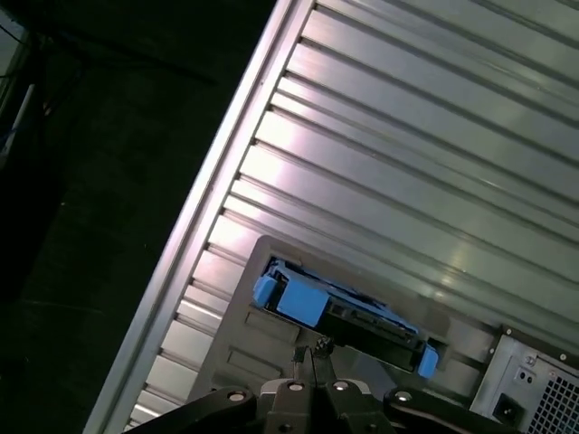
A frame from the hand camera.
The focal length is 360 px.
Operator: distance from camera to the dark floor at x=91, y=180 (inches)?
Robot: About 46.7 inches from the camera.
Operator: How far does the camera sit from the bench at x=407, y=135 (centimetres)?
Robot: I'd estimate 37.7 centimetres.
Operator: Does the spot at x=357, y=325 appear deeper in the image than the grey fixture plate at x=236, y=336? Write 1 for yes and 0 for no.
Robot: 0
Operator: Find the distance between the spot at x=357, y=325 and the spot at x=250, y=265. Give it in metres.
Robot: Around 0.168 metres.
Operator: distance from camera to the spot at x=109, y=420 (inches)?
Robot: Roughly 14.5 inches from the viewpoint.
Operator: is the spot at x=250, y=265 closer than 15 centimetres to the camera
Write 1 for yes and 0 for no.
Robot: 0
